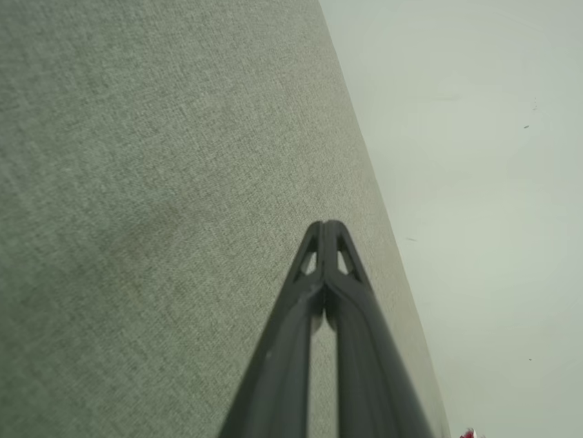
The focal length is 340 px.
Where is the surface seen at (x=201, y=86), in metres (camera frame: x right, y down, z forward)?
(-0.043, -0.062, 0.158)

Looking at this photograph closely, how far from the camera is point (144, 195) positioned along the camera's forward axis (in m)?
0.129

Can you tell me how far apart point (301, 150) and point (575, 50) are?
398 mm

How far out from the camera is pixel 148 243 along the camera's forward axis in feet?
0.425

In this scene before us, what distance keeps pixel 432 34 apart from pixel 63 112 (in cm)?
45.2

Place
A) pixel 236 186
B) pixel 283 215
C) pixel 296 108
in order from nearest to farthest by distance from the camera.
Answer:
pixel 236 186 < pixel 283 215 < pixel 296 108

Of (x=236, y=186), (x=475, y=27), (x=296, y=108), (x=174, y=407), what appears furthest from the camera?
(x=475, y=27)

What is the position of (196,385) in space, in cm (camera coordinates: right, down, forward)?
(-3.8, 6.7, 14.2)

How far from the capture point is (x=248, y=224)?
174 mm

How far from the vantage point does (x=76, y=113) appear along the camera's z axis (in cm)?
11.2

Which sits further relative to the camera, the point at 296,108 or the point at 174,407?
the point at 296,108

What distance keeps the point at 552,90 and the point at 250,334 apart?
470mm

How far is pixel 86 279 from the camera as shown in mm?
113

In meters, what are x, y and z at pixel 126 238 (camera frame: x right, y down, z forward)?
(-0.058, 0.007, 0.123)

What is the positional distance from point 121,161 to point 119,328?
0.189 feet

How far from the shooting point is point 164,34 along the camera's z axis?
143 mm

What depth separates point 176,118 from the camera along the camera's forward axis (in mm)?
144

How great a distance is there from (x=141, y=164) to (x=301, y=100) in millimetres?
148

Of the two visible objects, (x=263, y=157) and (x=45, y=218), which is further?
(x=263, y=157)

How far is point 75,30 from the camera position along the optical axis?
0.113m

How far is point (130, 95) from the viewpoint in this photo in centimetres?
12.8

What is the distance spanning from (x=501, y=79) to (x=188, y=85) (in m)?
0.427

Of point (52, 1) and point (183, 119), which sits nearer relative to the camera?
point (52, 1)
